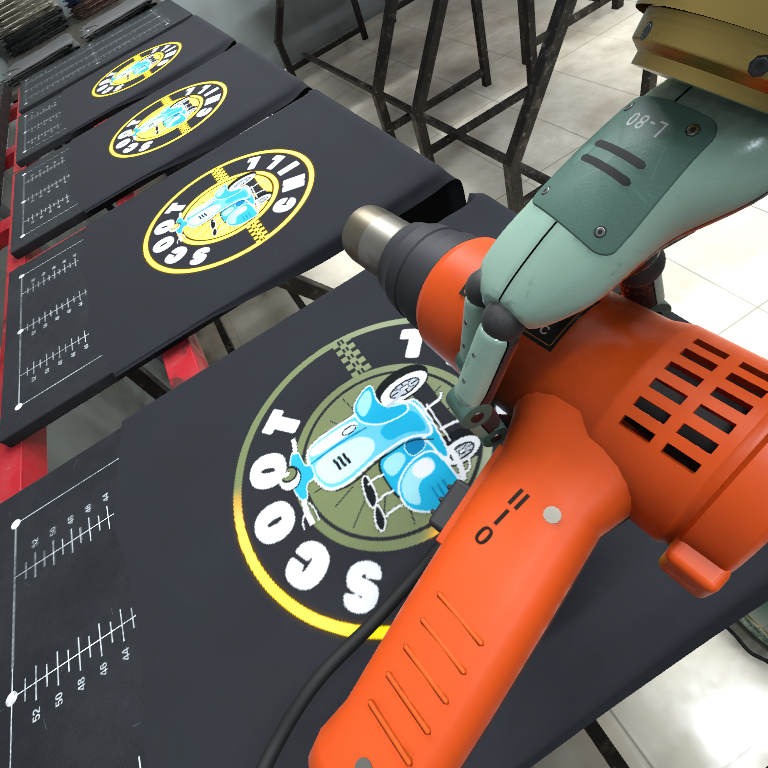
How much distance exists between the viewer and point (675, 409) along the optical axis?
152mm

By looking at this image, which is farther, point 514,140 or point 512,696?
point 514,140

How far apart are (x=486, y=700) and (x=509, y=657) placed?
0.048 feet

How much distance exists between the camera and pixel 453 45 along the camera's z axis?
9.036ft

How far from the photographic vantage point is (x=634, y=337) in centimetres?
17.0

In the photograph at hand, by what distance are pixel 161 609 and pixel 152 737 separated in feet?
0.285

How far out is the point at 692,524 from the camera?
150mm

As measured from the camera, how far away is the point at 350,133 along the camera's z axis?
2.528 ft

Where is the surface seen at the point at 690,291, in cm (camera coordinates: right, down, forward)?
(86.1, -26.0, 135.2)

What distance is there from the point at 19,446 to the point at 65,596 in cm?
26.7

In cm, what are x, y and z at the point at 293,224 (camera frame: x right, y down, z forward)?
(-12.6, -22.1, 66.8)

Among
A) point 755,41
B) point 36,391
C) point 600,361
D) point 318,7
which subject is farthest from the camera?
point 318,7

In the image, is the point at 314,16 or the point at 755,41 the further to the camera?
the point at 314,16

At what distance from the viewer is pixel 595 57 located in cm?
221.4

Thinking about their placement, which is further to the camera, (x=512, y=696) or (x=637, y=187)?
(x=512, y=696)

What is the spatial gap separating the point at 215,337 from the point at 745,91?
193.0cm

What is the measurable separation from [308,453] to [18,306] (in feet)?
2.145

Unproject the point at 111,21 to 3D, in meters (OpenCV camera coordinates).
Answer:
(-1.142, -1.519, 2.017)

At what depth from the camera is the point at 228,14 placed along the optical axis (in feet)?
9.981

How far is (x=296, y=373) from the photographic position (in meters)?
0.501

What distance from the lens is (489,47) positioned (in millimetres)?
2601

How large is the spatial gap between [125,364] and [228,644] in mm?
386

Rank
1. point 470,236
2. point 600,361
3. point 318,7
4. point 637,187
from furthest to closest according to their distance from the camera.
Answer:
point 318,7, point 470,236, point 600,361, point 637,187
